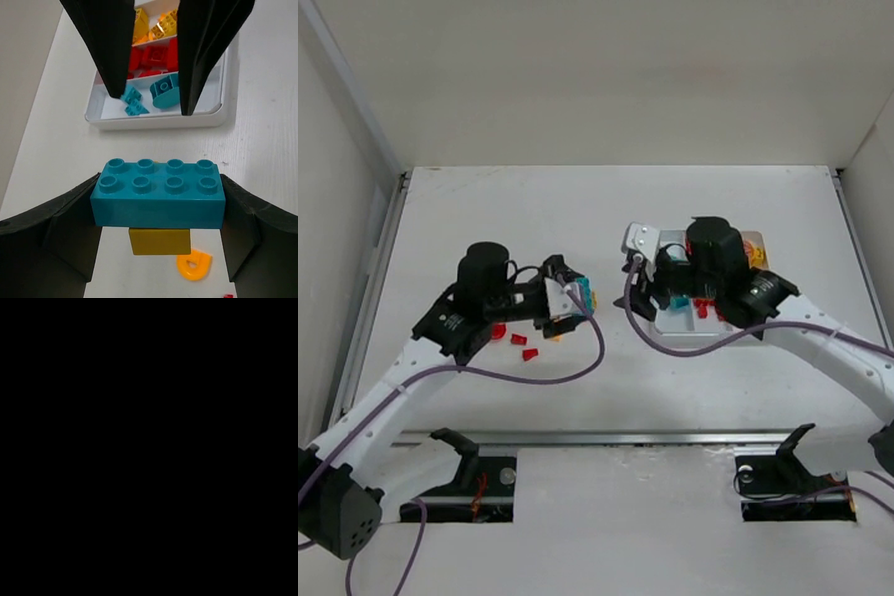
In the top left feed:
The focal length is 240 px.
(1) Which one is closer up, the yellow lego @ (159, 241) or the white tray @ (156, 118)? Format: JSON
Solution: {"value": "yellow lego"}
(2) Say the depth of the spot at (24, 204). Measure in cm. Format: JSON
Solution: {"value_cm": 55.3}
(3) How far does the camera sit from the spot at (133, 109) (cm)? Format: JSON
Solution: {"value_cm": 44.7}
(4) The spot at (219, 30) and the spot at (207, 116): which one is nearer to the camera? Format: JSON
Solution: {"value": "spot at (219, 30)"}
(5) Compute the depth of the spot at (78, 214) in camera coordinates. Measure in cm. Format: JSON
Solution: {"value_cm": 10.4}
